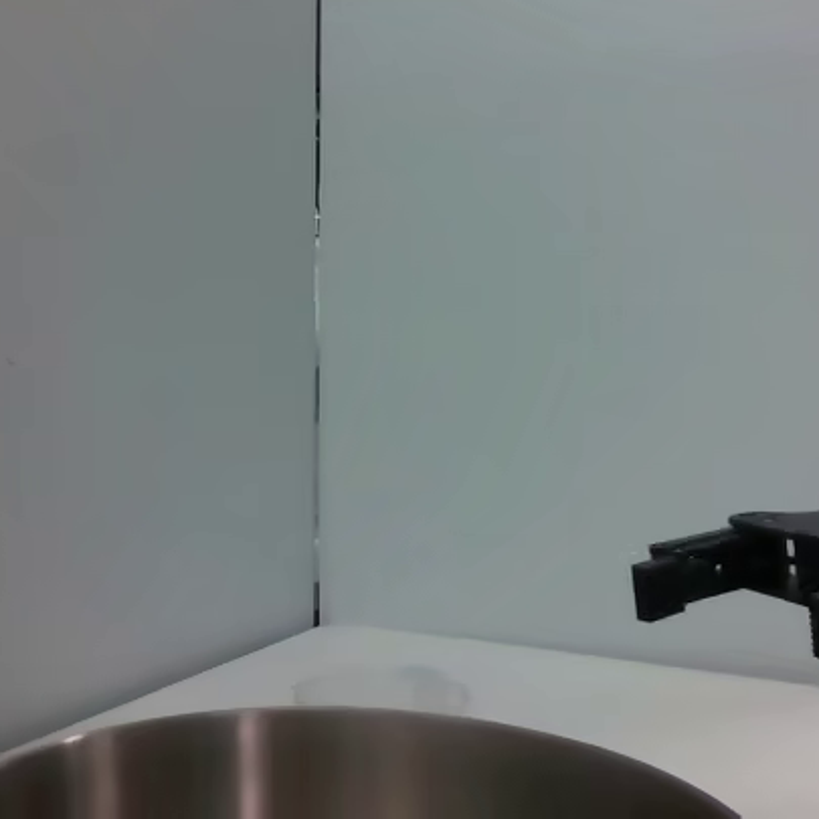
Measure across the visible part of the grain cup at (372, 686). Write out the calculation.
Real size ≈ 10.4 cm
Endpoints: (298, 682), (468, 692)
Apparent size = √((468 − 298)² + (692 − 682)²) = 170 px
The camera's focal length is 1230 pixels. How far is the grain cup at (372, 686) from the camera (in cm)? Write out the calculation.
Depth = focal length × real size / apparent size = 1230 × 10.4 / 170 = 75.2 cm
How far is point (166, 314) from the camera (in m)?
0.775
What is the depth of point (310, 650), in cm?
85.8
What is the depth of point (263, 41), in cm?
85.9
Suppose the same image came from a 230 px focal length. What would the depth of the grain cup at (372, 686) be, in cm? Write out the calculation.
Depth = focal length × real size / apparent size = 230 × 10.4 / 170 = 14.1 cm
